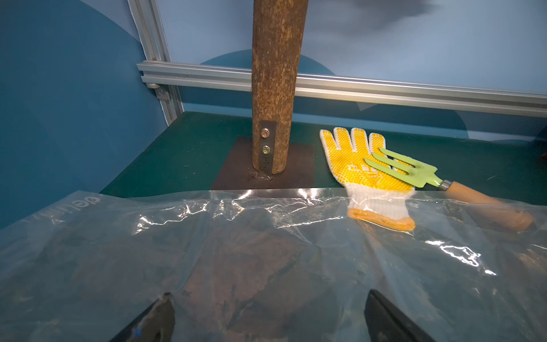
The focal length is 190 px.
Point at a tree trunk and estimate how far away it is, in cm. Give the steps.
Location: (275, 88)
Endpoints: (251, 87), (295, 89)
Apparent size = √((295 - 251)² + (89 - 87)²) = 44 px
Physical size ≈ 4.9 cm
Distance = focal length · physical size / apparent size = 190 · 4.9 / 44 = 21.2 cm
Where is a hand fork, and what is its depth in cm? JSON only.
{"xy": [414, 172], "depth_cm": 27.5}
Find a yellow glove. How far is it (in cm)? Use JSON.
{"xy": [364, 165], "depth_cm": 28.5}
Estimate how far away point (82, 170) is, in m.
0.30
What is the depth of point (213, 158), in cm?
29.5
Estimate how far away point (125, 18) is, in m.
0.34
